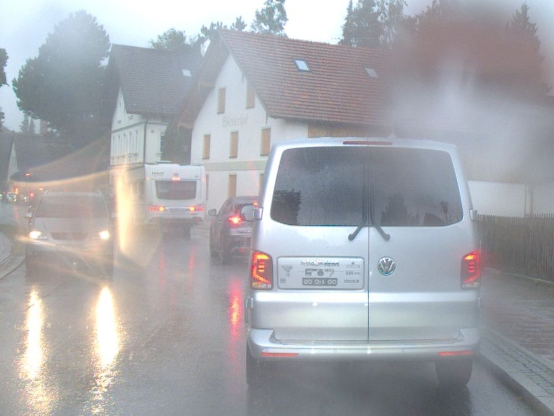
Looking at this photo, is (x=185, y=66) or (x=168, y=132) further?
(x=185, y=66)

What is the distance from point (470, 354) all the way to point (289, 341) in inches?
52.4

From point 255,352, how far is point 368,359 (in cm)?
82

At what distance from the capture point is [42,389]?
7.38m

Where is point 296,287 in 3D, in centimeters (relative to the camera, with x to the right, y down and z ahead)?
(15, 56, 667)

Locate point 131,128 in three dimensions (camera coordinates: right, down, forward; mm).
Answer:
(-10876, -5696, 70043)

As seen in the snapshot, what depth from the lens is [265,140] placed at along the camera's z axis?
143 feet

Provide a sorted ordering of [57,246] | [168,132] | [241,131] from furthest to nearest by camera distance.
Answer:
[168,132]
[241,131]
[57,246]

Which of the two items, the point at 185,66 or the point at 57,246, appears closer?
the point at 57,246

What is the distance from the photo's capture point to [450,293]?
6630 mm

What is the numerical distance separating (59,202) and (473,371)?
48.4 feet

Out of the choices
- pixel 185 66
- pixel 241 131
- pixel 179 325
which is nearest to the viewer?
pixel 179 325

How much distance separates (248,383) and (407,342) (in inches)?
46.1

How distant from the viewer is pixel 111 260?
66.9 feet

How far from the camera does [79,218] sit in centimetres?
2003

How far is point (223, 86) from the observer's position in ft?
159

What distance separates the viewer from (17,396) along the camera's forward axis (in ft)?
23.4

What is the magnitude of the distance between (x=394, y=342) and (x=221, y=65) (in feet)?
140

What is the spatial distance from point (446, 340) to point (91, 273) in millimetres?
14511

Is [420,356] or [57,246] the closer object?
[420,356]

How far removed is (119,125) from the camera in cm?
7575

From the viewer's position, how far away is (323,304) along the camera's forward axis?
260 inches

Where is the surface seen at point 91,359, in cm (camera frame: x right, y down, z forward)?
(-173, 136, 882)
